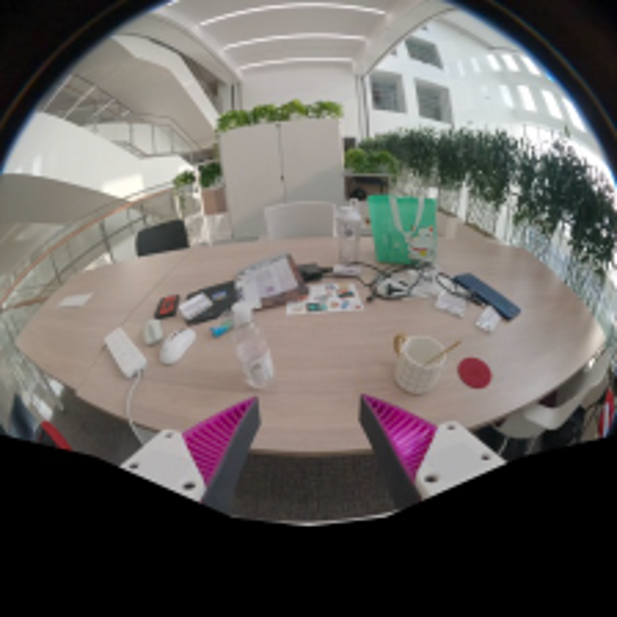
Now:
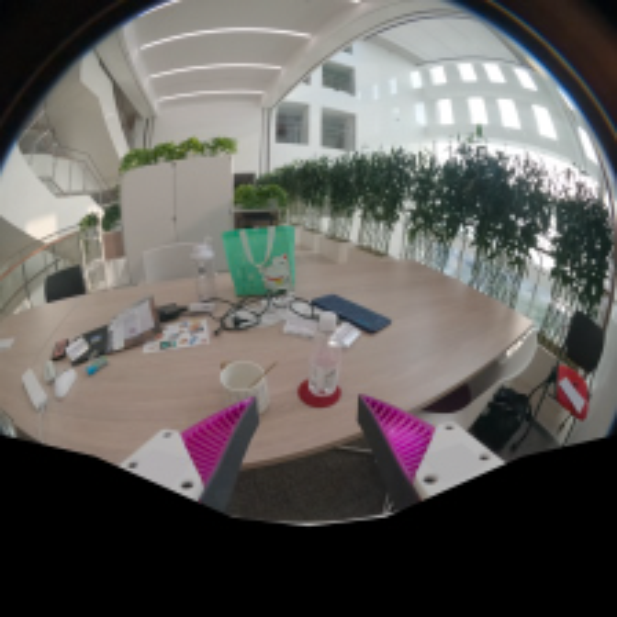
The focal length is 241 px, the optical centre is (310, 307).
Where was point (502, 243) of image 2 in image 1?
[591, 250]
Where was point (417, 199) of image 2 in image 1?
[522, 185]
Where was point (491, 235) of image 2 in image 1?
[584, 239]
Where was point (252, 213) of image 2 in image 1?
[363, 177]
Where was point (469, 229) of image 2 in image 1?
[566, 227]
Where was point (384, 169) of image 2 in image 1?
[490, 148]
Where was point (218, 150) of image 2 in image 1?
[324, 113]
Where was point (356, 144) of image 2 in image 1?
[453, 118]
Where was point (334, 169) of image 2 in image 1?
[441, 141]
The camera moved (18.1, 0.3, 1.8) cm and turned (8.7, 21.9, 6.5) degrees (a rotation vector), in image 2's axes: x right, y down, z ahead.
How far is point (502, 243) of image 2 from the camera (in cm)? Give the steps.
Match in image 1: (591, 250)
Lens distortion: too large to triangulate
Depth by eye ≈ 160.5 cm
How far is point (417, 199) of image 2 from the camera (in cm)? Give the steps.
Match in image 1: (522, 185)
Lens distortion: too large to triangulate
Depth by eye ≈ 247.1 cm
